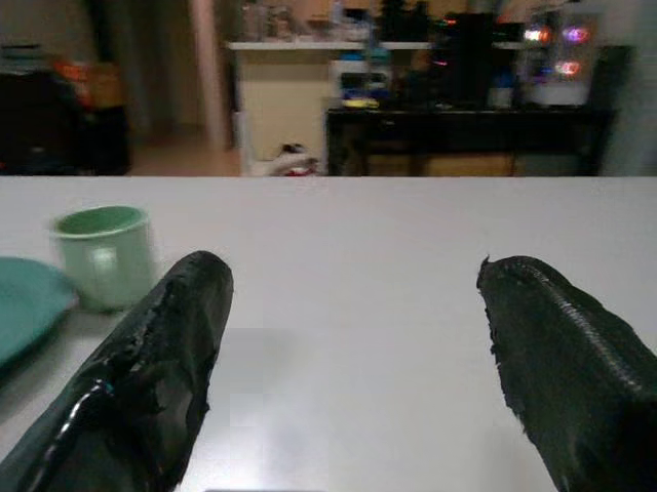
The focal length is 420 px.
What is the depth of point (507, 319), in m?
0.087
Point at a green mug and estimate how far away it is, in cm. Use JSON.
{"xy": [104, 245], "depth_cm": 37.2}
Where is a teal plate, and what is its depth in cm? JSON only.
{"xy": [37, 294], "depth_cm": 38.1}
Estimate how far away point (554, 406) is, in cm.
7.1
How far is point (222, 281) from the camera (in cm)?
9.3
